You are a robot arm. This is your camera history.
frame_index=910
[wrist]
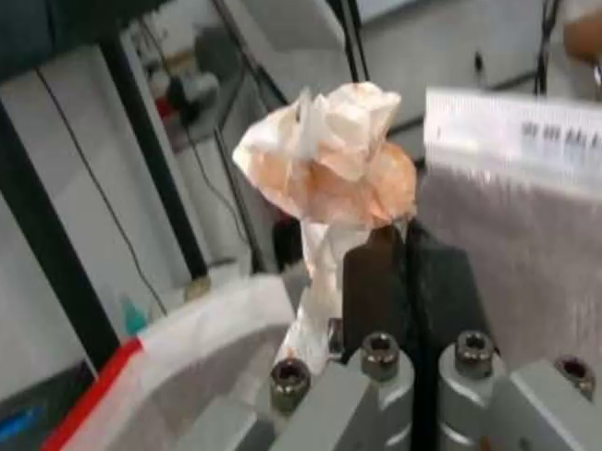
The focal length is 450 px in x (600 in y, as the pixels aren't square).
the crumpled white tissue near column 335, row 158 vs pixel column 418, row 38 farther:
Pixel column 418, row 38.
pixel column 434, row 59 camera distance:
8.8 feet.
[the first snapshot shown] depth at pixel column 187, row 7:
8.4 feet.
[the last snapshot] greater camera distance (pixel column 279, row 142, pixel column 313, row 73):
Pixel column 313, row 73.
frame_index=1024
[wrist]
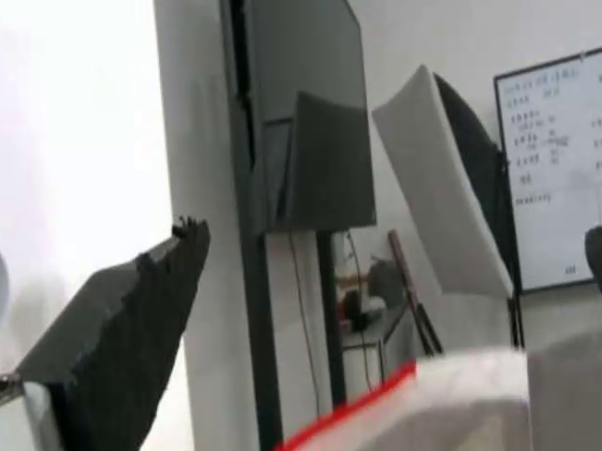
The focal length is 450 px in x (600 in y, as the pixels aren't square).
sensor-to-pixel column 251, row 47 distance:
2.9 feet.
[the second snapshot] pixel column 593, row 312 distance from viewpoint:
7.9 feet.
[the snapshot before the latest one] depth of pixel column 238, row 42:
8.3 feet.
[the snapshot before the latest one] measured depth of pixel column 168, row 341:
1.0 feet.
